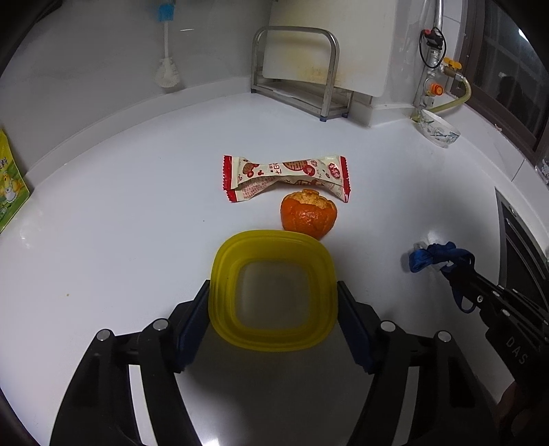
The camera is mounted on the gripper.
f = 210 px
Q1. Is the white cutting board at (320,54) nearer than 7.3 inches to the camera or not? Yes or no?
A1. no

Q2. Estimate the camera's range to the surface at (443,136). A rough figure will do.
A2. Close to 13 inches.

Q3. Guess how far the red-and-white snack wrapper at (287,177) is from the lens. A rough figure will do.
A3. Approximately 7 inches.

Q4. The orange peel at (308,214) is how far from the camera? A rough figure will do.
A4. Close to 6 inches.

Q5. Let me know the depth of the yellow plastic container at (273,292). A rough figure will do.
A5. Depth: 5 inches.

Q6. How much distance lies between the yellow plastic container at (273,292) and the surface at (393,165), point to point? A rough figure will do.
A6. Best guess: 10 inches.

